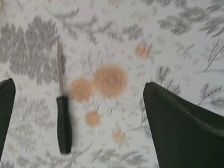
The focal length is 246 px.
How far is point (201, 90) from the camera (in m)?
0.26
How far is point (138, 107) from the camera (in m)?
0.28
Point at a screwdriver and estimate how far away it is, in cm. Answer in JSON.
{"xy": [62, 115], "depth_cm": 31.1}
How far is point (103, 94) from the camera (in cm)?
30.0
